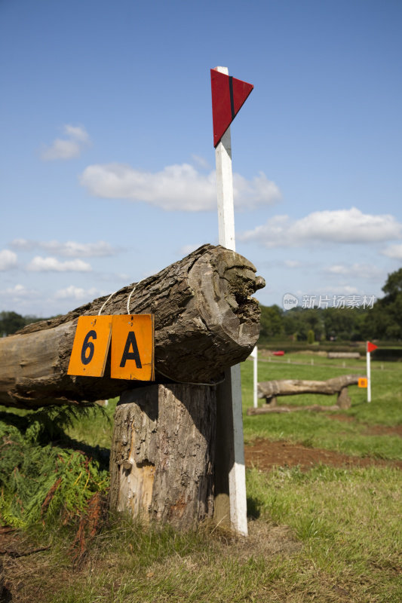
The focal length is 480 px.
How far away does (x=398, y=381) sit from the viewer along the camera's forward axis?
67.1 feet

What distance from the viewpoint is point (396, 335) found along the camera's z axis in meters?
47.9

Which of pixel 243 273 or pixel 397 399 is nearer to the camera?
pixel 243 273

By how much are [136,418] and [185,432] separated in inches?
13.2

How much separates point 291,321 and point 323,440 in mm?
68951

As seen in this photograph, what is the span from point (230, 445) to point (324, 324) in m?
69.2

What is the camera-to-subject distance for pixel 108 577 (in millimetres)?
2738

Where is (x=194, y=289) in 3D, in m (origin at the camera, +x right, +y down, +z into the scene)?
(-0.04, -0.07, 2.75)

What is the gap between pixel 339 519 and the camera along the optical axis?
3914 mm

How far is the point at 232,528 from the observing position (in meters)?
3.44

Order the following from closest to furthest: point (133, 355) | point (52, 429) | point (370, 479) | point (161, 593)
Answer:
point (161, 593) → point (133, 355) → point (52, 429) → point (370, 479)

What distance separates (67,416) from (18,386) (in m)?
0.56

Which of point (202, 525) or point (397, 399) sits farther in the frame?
point (397, 399)

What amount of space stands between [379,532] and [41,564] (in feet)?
8.11

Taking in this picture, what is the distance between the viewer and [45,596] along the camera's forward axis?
258 cm

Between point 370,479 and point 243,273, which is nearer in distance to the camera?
point 243,273

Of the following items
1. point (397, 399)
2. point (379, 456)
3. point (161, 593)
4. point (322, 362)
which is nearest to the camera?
point (161, 593)

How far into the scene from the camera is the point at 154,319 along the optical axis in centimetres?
300

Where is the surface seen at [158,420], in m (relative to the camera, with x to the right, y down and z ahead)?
(-0.28, 0.78, 3.17)

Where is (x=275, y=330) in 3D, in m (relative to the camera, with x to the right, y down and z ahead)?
(10.47, 4.07, 67.50)

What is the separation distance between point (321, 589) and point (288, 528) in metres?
0.88

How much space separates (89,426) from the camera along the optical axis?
684 centimetres

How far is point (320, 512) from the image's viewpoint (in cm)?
402
